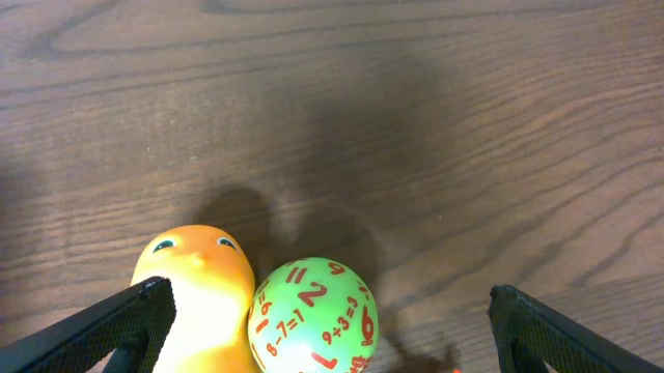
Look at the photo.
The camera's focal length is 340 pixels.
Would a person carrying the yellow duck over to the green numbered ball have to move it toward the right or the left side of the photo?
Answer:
right
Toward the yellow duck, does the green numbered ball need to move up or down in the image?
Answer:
up
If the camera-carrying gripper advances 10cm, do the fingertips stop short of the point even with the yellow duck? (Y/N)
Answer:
N
